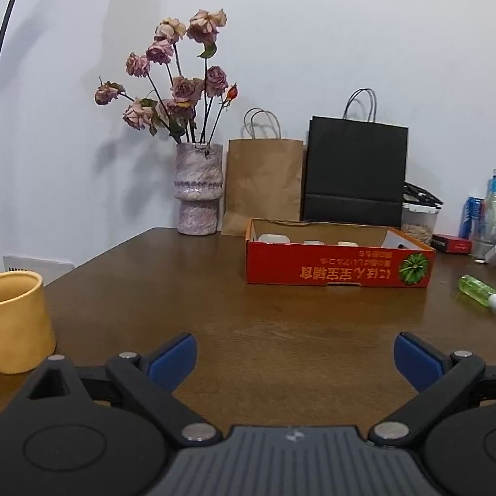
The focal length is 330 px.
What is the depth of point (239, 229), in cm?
85.4
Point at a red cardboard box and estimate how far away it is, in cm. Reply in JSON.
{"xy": [387, 258], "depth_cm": 53.2}
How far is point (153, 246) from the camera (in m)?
0.698
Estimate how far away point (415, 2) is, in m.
0.745
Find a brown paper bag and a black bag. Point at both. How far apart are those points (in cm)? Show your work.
Brown paper bag: at (265, 168), depth ≈ 83.3 cm
Black bag: at (355, 164), depth ≈ 78.4 cm
Offset across the image ≈ 22.7 cm
Depth offset = 83.3 - 78.4 = 4.9 cm
Distance = sqrt(offset across the image^2 + depth offset^2) = sqrt(22.7^2 + 4.9^2) = 23.2 cm
